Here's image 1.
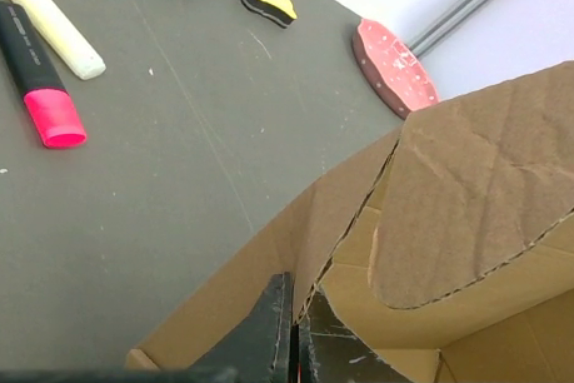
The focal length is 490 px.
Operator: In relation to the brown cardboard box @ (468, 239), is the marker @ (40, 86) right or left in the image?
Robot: left
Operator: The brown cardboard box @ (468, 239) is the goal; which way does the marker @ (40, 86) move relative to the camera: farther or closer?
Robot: closer
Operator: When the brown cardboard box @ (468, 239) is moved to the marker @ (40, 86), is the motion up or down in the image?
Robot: up
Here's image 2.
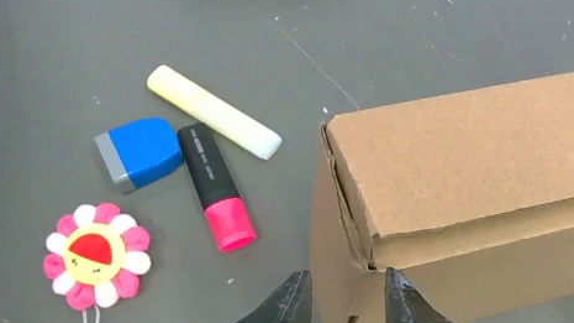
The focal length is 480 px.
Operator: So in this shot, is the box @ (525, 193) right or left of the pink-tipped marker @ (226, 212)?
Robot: right
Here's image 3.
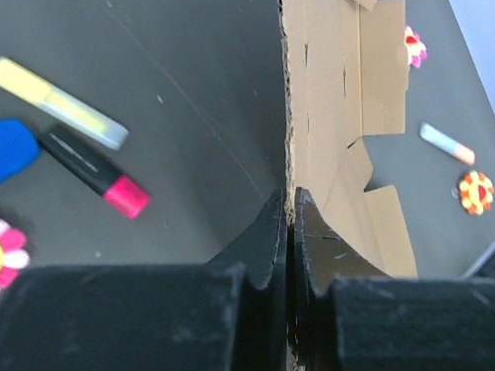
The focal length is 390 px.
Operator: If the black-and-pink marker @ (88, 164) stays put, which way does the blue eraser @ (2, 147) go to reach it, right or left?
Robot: right
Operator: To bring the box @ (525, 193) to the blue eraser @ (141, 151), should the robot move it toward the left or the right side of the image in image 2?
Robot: left
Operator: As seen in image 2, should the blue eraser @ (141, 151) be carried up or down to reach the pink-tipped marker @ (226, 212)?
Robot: down
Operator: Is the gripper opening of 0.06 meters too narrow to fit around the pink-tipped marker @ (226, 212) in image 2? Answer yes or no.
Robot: no
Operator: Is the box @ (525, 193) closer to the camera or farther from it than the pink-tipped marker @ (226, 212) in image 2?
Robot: closer
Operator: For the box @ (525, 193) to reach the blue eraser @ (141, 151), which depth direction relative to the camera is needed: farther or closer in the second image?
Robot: farther
